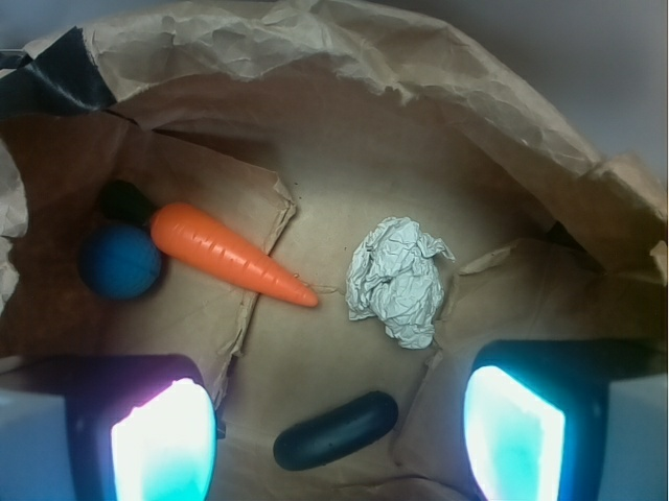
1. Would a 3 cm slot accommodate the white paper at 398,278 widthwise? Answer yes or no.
no
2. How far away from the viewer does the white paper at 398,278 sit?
~6.3 in
